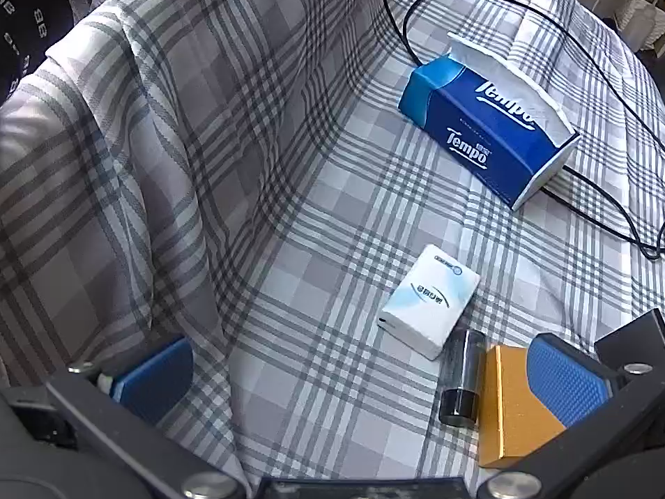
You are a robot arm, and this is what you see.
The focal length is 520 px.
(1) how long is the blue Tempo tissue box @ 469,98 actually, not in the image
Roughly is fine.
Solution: 0.16 m
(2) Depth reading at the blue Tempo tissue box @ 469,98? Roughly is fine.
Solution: 0.48 m
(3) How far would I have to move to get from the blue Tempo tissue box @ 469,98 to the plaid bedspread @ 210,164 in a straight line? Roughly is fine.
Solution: 0.27 m
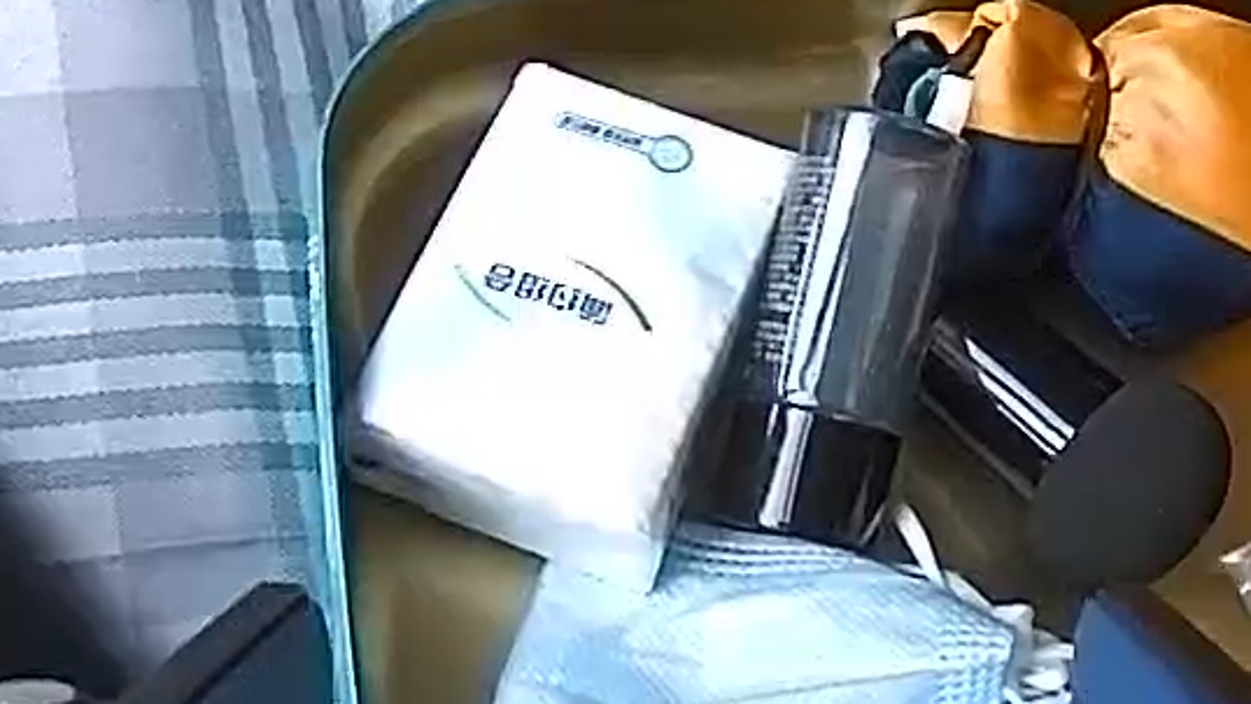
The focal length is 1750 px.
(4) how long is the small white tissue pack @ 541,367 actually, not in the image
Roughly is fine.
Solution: 0.08 m
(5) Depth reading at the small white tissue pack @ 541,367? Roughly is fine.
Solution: 0.26 m
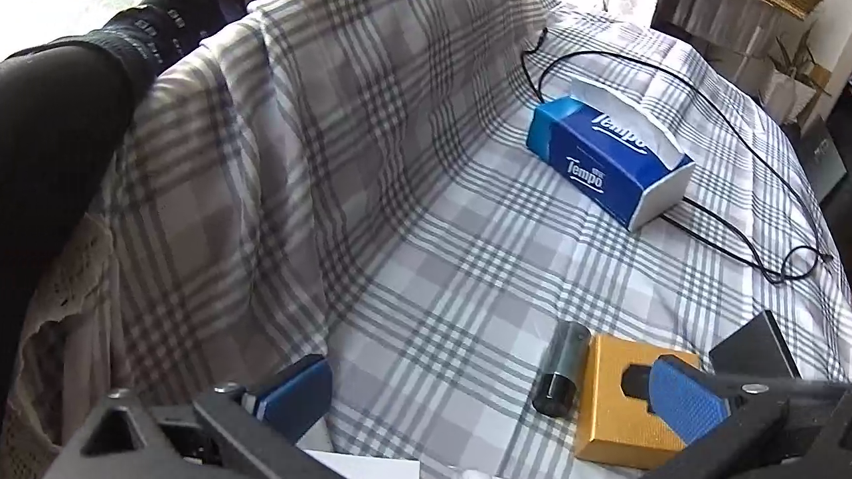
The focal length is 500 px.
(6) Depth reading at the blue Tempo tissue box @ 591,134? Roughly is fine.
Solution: 0.50 m
